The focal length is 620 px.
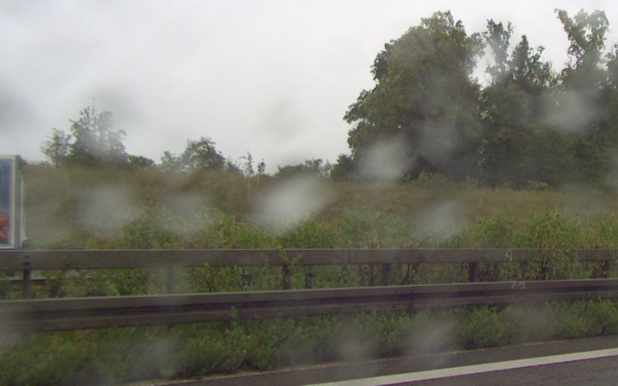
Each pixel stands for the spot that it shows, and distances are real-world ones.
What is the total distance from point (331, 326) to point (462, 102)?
2082 inches

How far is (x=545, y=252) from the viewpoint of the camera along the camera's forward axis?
8.51 meters

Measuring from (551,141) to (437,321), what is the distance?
58674 millimetres

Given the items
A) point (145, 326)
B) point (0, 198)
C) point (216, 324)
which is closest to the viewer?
point (145, 326)

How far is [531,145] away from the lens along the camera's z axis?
66.5m

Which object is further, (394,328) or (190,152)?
(190,152)

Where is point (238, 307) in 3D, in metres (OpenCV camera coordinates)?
(-0.74, 1.18, 6.79)

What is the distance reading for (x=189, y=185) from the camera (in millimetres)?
36503

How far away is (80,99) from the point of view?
1858 cm

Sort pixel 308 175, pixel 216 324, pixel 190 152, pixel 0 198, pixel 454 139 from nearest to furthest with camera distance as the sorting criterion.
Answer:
pixel 216 324 < pixel 0 198 < pixel 308 175 < pixel 454 139 < pixel 190 152

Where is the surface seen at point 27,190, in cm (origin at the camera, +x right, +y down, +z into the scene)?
(-753, -2, 1823)

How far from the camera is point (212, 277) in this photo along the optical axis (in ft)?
22.6

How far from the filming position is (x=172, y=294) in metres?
6.52

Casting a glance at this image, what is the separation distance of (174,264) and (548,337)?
489cm

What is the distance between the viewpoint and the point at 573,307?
848cm

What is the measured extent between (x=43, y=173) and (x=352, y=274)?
13320mm

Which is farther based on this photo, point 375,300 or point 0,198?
point 0,198

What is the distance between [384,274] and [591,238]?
3792 mm

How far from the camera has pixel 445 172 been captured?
55.3 m

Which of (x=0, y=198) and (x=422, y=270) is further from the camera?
(x=0, y=198)

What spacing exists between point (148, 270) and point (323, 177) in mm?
35377

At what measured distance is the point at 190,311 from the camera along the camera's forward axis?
21.7 feet

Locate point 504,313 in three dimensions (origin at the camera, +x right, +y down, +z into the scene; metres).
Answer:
(2.55, 1.51, 7.76)
